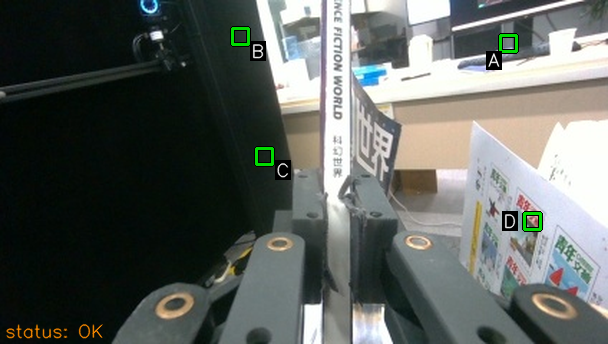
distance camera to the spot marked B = 1.2 m
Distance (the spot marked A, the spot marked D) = 1.8 m
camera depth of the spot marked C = 1.4 m
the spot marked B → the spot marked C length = 0.5 m
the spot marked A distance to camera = 1.6 m
